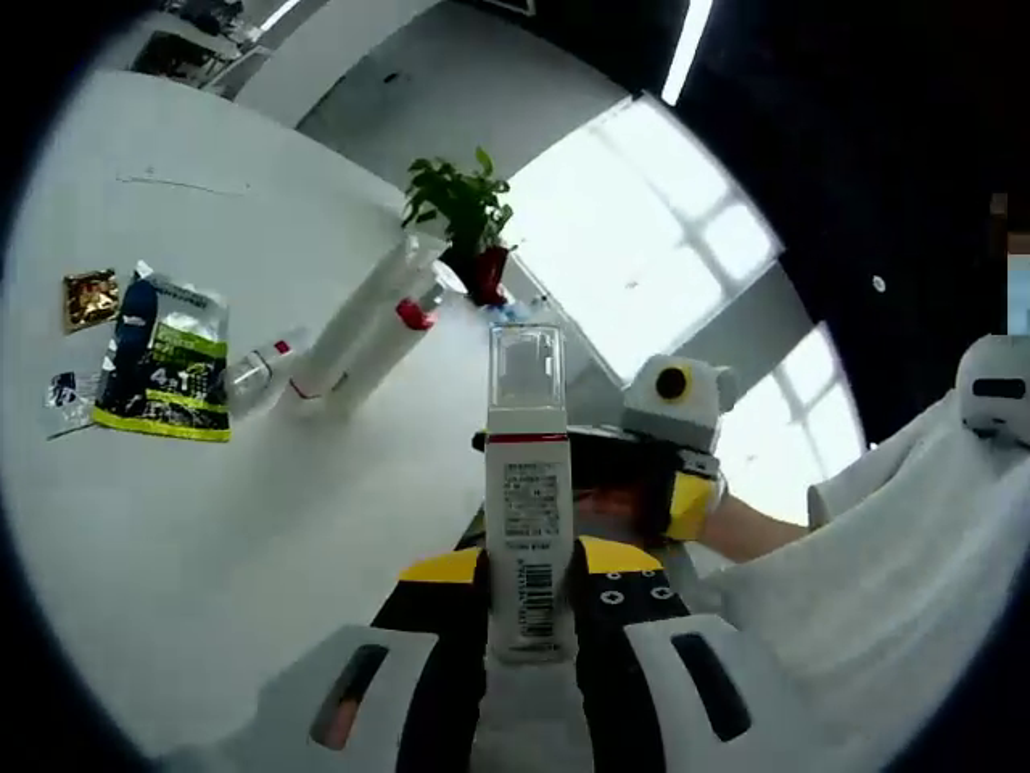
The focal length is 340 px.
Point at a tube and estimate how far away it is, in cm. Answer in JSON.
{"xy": [362, 314], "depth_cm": 20.6}
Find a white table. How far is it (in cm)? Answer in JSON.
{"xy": [242, 516], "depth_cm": 15.3}
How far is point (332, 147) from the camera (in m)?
2.255
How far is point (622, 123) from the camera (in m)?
2.038
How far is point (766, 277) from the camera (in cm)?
211.2
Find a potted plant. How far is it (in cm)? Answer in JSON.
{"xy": [464, 202], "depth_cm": 85.0}
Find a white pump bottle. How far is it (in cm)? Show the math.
Position in the image: (527, 500)
Opposite edges: (484, 495), (571, 493)
Apparent size = √((571 − 484)² + (495 − 493)²) = 87 px
Actual size ≈ 2.9 cm
Depth = focal length × actual size / apparent size = 340 × 2.9 / 87 = 11.3 cm
